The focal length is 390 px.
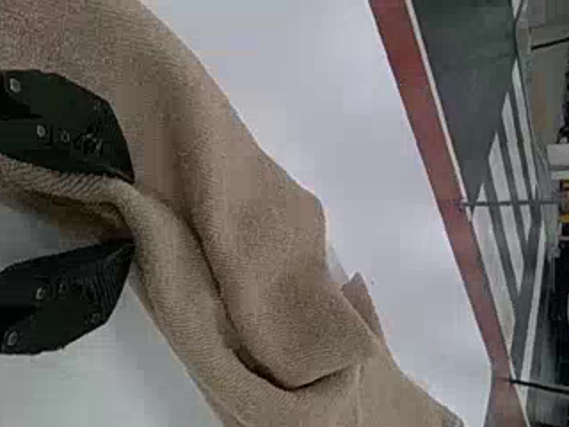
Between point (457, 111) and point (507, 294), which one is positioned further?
point (507, 294)

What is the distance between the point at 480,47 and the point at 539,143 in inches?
134.92

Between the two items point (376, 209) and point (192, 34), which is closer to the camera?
point (192, 34)

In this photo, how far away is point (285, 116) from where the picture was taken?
31.5cm

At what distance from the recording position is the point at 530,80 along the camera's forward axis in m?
6.147

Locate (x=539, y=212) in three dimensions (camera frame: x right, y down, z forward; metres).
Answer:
(4.264, -0.016, 6.622)

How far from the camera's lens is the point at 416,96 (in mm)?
2691

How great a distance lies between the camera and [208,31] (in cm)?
25.4

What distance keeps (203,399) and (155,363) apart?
2.06 inches

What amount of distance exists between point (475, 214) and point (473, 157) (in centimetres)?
54.2

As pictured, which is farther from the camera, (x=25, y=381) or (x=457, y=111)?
(x=457, y=111)

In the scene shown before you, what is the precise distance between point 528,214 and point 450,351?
6282 millimetres

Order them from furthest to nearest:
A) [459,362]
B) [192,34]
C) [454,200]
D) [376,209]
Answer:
1. [454,200]
2. [459,362]
3. [376,209]
4. [192,34]

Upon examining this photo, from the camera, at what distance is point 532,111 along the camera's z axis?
244.00 inches

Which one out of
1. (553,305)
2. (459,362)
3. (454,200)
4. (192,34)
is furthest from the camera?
(553,305)

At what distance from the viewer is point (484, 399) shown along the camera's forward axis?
73.7 centimetres

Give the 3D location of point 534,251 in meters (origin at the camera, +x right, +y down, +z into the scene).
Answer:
(3.868, 0.593, 6.134)

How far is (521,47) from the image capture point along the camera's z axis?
18.484 ft

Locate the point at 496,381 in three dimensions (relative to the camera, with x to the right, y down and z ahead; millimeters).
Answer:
(2321, 1843, 4311)

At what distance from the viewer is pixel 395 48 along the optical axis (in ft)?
8.003

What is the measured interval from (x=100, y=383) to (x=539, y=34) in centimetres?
794.7

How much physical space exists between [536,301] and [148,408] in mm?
7191

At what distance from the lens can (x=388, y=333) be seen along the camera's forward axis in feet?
1.489
